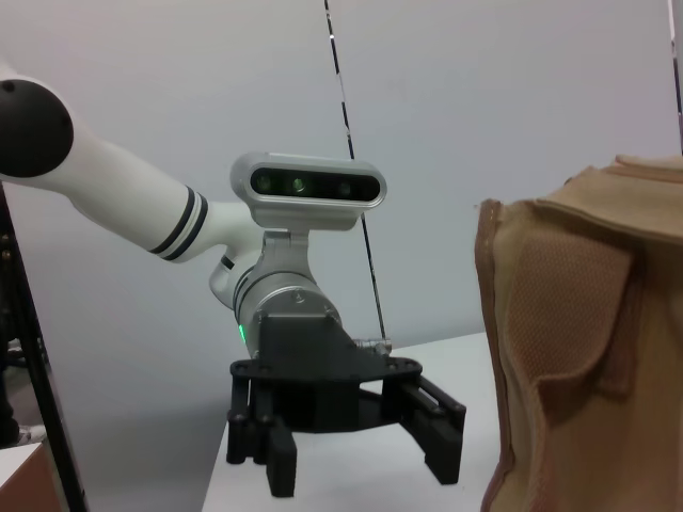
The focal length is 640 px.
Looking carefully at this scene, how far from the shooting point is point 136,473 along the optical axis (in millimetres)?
833

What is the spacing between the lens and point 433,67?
2.474 ft

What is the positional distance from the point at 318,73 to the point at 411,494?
0.486m

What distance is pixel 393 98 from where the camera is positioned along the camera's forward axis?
761 millimetres

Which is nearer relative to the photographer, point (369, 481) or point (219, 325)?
point (369, 481)

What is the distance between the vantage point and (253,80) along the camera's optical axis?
75.3 centimetres

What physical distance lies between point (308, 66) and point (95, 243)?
0.328 meters

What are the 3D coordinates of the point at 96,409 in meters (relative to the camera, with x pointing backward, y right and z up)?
(-0.815, -0.315, -0.189)

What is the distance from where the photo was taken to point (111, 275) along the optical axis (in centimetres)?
78.3

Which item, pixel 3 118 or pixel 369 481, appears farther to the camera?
pixel 369 481

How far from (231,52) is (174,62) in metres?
0.066

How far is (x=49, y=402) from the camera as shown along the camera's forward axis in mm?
1620

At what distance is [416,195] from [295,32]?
23.6cm

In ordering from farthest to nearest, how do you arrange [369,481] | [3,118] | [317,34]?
[317,34] > [369,481] > [3,118]

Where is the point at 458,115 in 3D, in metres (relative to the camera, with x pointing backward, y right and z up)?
(-0.766, 0.130, 0.168)

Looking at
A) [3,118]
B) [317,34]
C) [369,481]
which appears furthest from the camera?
[317,34]

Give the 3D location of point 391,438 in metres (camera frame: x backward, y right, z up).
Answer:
(-0.559, 0.037, -0.156)

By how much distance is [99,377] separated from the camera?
807 mm

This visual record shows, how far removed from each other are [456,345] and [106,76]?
0.513m

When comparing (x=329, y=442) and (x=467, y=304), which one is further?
(x=467, y=304)

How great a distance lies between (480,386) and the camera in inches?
24.93

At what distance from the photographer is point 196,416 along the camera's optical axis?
2.691 ft

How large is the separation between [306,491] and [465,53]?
1.687ft
